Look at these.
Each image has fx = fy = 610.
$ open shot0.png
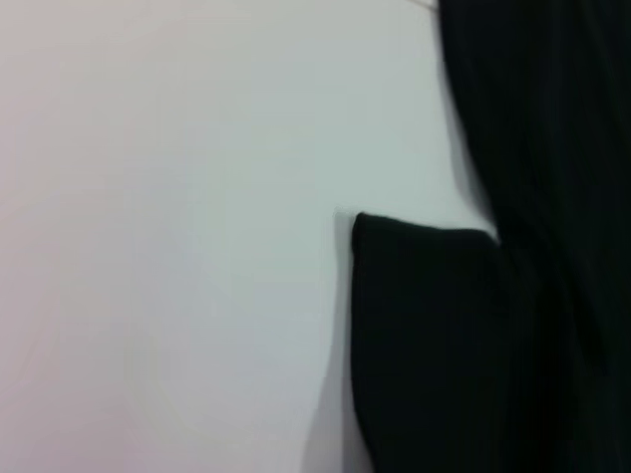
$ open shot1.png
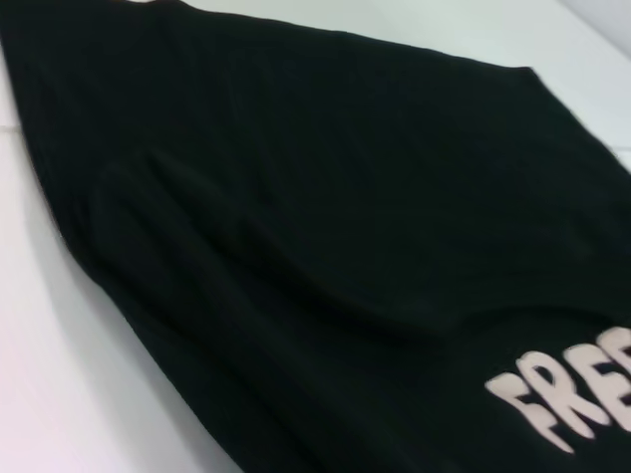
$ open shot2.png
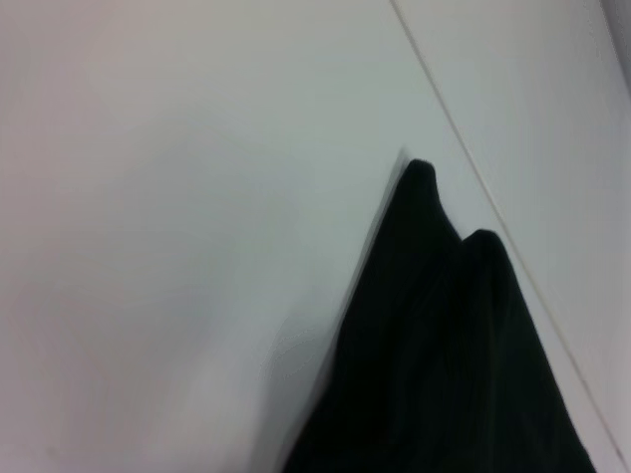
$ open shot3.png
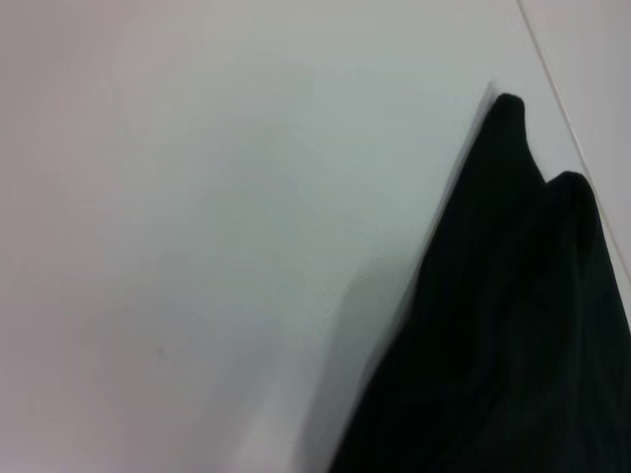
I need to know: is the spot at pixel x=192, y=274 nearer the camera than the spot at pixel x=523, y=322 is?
Yes

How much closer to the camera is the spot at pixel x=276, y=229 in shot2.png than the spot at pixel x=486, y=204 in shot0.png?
109 millimeters

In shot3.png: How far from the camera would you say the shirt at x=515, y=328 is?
About 222 millimeters

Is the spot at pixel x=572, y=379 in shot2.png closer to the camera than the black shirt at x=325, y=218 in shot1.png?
No

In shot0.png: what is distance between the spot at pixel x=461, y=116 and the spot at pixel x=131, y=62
About 175 millimeters

